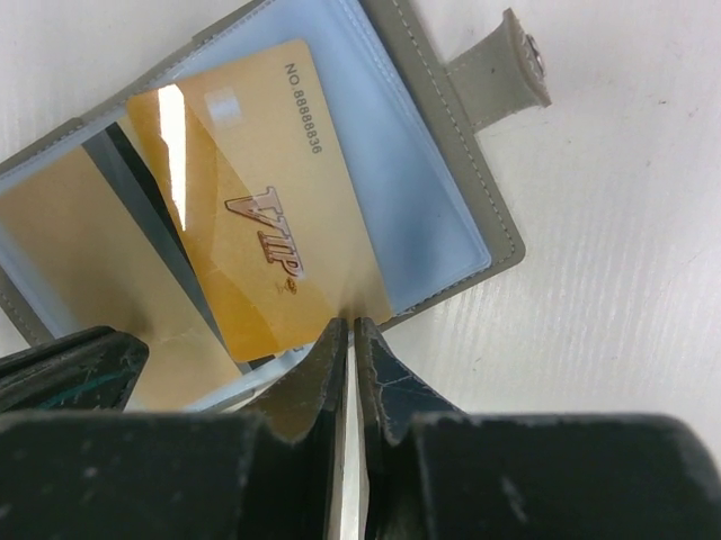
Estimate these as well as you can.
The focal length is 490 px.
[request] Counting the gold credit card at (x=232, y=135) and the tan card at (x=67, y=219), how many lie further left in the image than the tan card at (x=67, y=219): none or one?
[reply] none
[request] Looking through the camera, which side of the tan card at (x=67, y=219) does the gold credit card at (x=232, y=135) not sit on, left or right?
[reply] left
